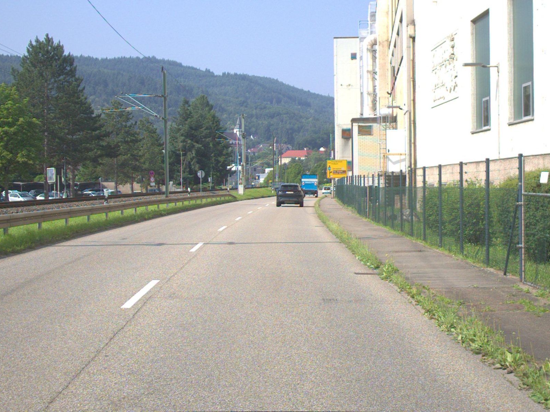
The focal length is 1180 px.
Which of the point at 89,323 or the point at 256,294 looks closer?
the point at 89,323

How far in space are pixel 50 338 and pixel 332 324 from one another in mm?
3220

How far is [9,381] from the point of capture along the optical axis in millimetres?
9059

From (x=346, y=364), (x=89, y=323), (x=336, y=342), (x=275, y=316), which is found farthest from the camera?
(x=275, y=316)

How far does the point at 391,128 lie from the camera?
6857 centimetres

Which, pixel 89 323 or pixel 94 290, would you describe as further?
pixel 94 290

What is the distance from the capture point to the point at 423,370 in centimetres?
1003

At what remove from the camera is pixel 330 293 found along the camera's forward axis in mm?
16650

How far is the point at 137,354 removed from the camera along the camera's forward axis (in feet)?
34.7

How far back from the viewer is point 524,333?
1183 centimetres

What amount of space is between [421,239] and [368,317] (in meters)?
16.0

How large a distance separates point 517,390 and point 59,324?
561 cm

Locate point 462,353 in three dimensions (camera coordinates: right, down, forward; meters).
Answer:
(1.75, 1.37, 11.04)

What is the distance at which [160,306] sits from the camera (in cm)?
1478

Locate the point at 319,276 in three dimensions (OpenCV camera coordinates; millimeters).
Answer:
(735, 1155, 19470)

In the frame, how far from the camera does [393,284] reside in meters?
18.0

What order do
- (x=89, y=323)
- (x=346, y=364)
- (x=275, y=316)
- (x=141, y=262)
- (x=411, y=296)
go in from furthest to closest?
(x=141, y=262)
(x=411, y=296)
(x=275, y=316)
(x=89, y=323)
(x=346, y=364)

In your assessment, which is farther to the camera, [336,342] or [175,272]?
[175,272]

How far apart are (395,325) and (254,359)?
3.05 metres

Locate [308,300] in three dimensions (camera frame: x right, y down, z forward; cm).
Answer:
(44, 124, 1552)

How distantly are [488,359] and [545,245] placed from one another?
9154 mm

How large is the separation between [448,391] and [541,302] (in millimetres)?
5785

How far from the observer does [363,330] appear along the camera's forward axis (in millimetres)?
12655
